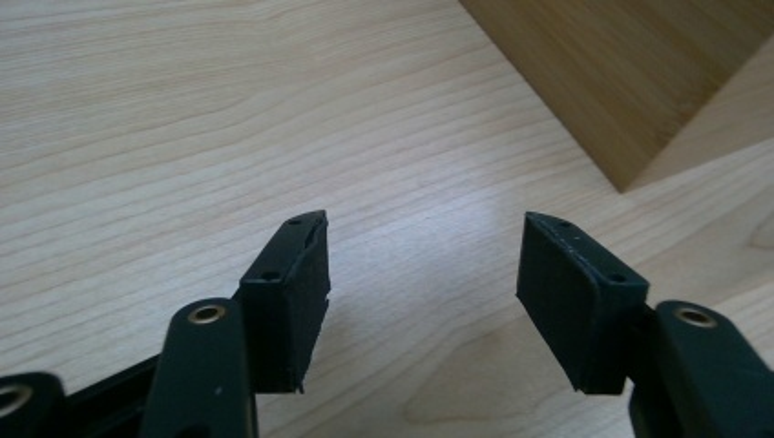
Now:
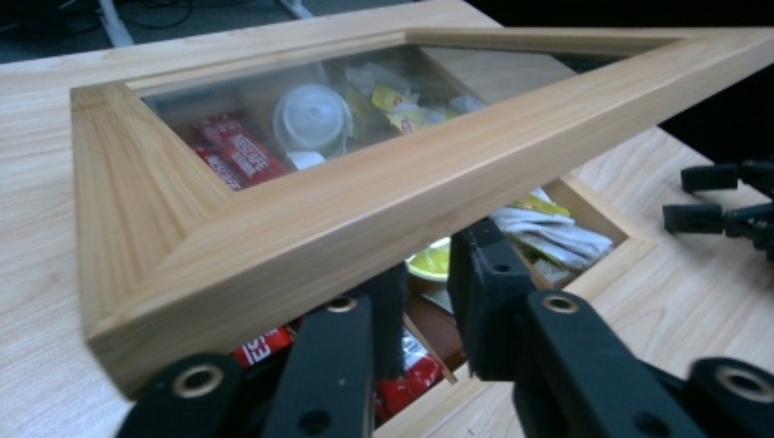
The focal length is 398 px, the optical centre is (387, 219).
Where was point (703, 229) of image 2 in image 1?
out of view
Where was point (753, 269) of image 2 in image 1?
out of view
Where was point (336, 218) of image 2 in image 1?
out of view
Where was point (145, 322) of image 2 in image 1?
moved
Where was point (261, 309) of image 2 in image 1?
moved
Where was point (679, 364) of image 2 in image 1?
out of view
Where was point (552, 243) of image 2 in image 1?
out of view
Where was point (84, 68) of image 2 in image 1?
out of view
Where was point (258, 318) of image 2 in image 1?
moved
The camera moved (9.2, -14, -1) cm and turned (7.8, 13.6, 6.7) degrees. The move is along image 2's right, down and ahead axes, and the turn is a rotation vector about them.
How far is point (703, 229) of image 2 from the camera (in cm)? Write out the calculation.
Same point in image 1: out of view, so can't triangulate
Estimated depth: about 31.2 cm
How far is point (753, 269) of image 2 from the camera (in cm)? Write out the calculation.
Same point in image 1: out of view, so can't triangulate
Estimated depth: about 32.5 cm
